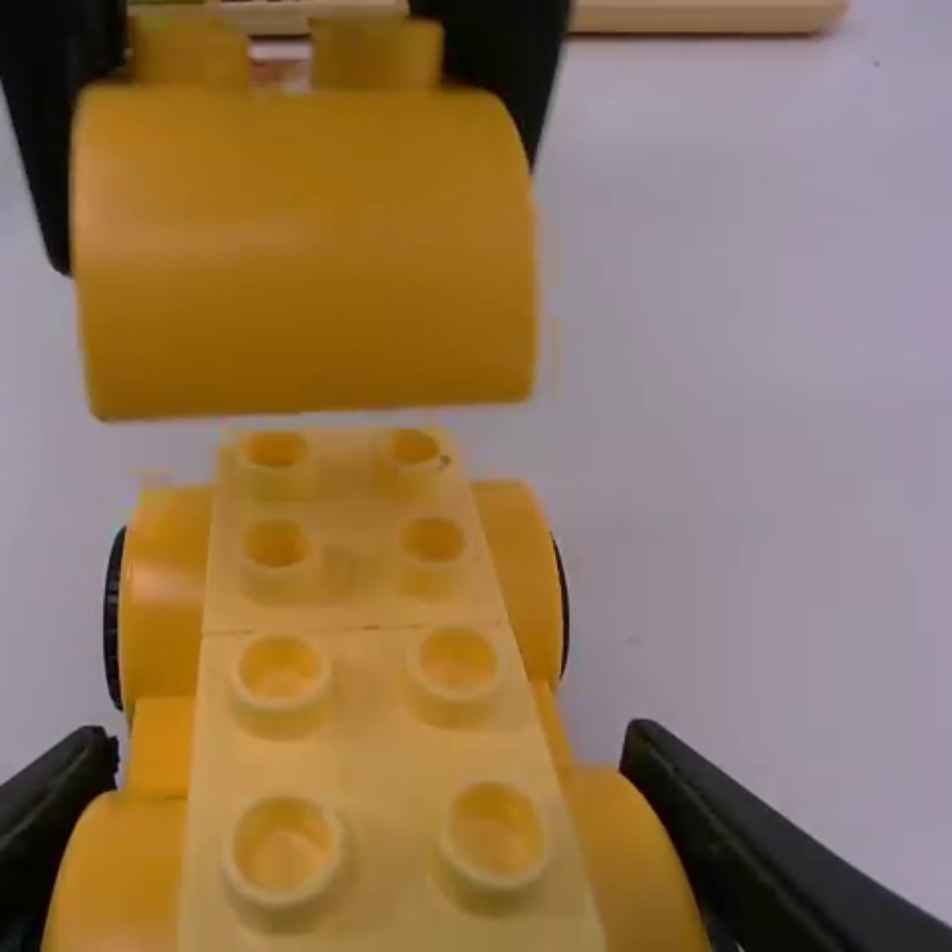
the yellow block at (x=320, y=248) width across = 3.3 centimeters
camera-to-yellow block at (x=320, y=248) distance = 5.5 centimeters
